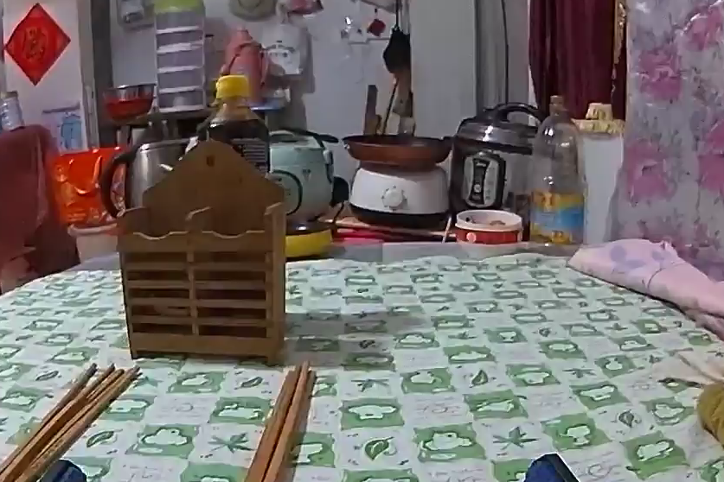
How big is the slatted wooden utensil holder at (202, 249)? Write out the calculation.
Real size ≈ 20.3 cm
Edges: (201, 143), (201, 355)
Size in pixels = 355 - 143 = 212 px
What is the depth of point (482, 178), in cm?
108.2
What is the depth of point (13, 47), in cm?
226.5
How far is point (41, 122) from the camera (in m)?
2.42
